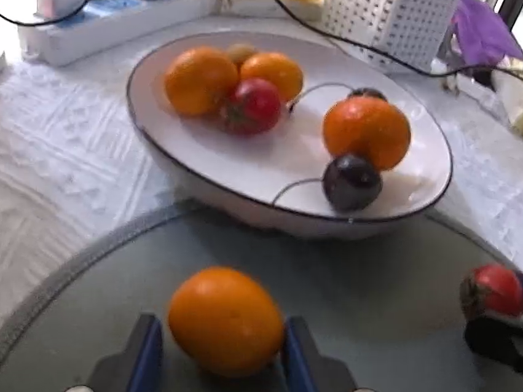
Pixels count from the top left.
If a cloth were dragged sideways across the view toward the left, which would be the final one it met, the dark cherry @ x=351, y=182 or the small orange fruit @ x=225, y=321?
The small orange fruit.
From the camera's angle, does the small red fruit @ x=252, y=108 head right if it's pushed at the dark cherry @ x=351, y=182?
Yes.
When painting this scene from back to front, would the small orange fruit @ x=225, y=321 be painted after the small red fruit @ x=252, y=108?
Yes.
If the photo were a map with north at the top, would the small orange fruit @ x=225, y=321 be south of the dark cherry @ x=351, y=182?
Yes.
